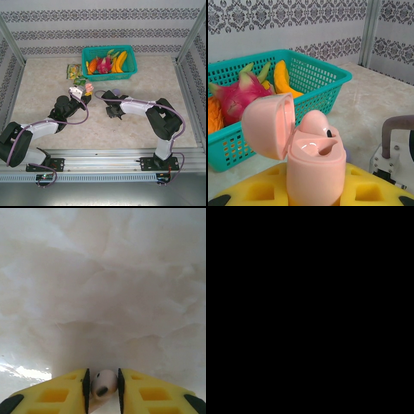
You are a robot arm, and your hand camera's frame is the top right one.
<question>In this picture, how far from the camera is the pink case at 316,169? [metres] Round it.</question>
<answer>Around 0.06 metres.</answer>
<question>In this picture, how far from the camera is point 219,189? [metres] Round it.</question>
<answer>Around 0.29 metres.</answer>
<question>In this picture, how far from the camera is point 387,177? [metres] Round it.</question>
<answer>Around 0.19 metres.</answer>
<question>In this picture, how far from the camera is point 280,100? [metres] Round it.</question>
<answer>Around 0.08 metres.</answer>
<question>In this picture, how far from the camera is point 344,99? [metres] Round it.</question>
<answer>Around 0.54 metres.</answer>
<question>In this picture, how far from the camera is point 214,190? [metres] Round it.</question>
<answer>Around 0.29 metres.</answer>
